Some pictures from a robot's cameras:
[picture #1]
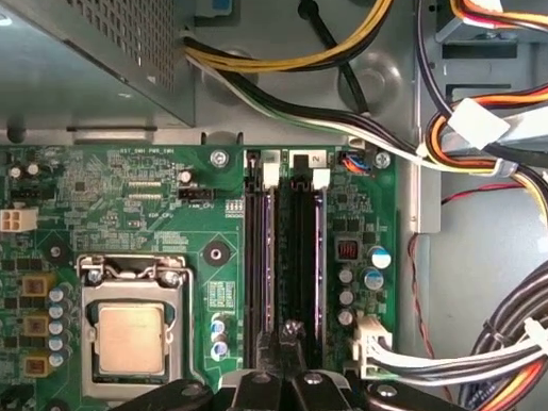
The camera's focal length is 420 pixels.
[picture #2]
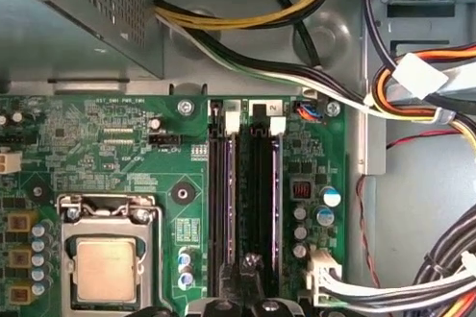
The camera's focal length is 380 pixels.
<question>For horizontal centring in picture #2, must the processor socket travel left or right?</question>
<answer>Right.</answer>
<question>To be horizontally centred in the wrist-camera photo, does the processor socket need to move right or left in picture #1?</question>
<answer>Right.</answer>
